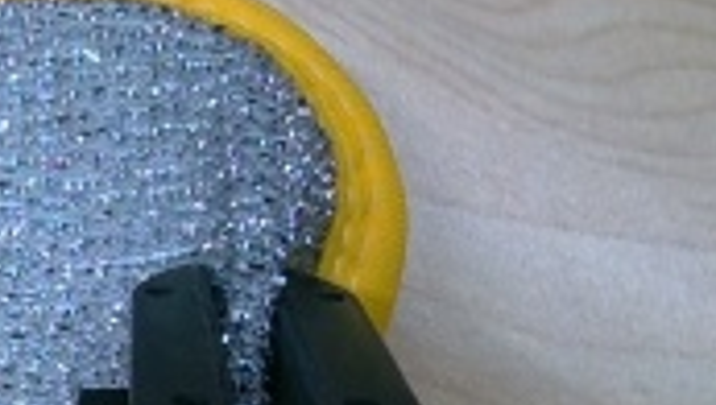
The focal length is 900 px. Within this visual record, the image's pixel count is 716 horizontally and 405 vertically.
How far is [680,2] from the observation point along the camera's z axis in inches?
5.93

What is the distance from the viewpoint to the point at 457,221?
13.8 cm

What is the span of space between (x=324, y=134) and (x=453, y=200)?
0.031m

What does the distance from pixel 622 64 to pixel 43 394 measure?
0.321 ft

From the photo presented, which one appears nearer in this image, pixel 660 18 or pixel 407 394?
pixel 407 394

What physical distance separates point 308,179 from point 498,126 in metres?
0.041

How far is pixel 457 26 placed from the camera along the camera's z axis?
146 mm

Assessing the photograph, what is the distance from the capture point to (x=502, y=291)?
135mm

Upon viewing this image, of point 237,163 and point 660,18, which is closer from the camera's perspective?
point 237,163

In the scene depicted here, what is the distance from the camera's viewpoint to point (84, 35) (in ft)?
0.364

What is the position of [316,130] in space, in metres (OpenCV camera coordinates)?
(-0.006, -0.009, 0.115)

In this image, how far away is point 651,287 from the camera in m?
0.138

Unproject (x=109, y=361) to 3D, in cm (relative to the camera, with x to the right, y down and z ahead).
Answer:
(-2.9, 1.8, 10.0)

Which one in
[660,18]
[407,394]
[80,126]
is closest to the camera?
[407,394]

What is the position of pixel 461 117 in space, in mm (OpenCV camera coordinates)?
(14, -12, 142)

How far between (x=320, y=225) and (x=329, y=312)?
0.017 metres

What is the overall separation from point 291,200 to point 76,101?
0.095ft

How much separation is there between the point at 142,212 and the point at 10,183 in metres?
0.017

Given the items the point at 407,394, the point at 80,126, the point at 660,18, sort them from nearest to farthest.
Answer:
the point at 407,394
the point at 80,126
the point at 660,18

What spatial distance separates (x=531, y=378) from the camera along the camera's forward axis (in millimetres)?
132

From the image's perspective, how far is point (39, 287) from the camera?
0.102 m

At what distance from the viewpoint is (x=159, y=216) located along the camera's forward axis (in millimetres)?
106
